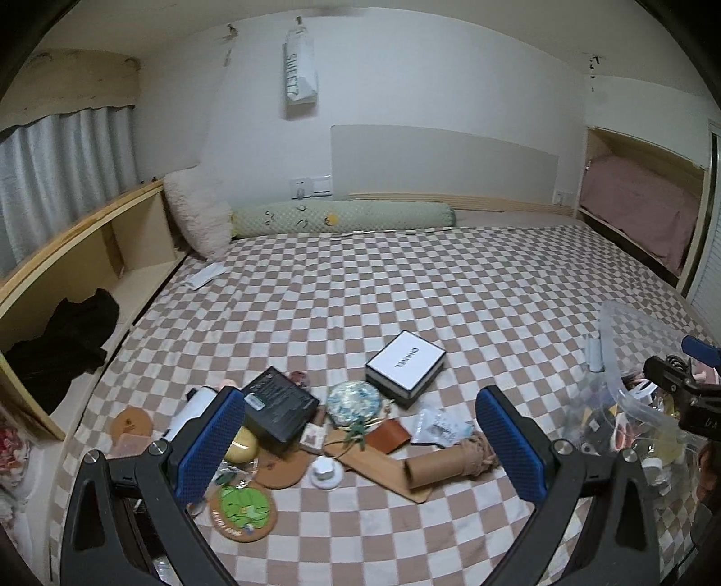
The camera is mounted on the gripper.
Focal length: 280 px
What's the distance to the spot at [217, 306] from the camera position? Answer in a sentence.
From the lens, the spot at [217, 306] is about 640 millimetres away.

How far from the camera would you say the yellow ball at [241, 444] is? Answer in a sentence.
The camera sees the yellow ball at [241, 444] at a depth of 333 millimetres.

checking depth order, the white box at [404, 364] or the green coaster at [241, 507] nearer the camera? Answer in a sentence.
In the comparison between the white box at [404, 364] and the green coaster at [241, 507], the closer to the camera is the green coaster.

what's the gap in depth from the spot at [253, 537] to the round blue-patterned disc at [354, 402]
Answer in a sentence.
How much farther the round blue-patterned disc at [354, 402] is than the spot at [253, 537] from the camera: 186 millimetres.

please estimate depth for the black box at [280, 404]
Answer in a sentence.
From where the picture was taken, the black box at [280, 404] is about 377 millimetres away.

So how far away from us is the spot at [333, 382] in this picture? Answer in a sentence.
Relative to the camera, the spot at [333, 382] sits at a depth of 482 millimetres.

